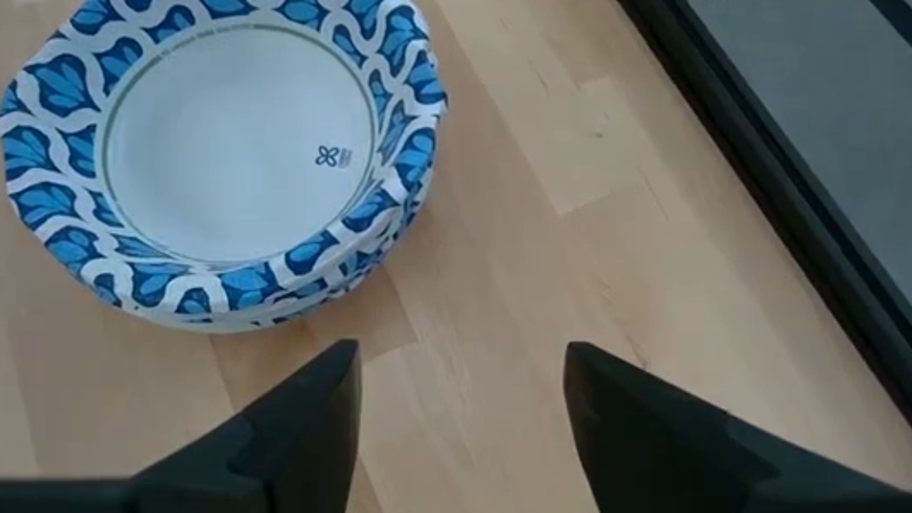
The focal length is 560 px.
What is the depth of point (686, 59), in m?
0.305
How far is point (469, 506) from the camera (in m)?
0.252
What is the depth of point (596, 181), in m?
0.296
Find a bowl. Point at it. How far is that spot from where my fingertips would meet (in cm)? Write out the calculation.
Where the fingertips would meet: pixel (457, 380), depth ≈ 10.9 cm
Bowl: pixel (220, 114), depth ≈ 26.8 cm
Forward = object depth - fingertip depth = 26.8 - 10.9 = 15.9 cm
Right of the fingertips ≈ -9.9 cm
Down from the fingertips ≈ -10.1 cm
Distance = √(forward² + right² + down²) = √(15.9² + (-9.9)² + (-10.1)²) = 21.3 cm
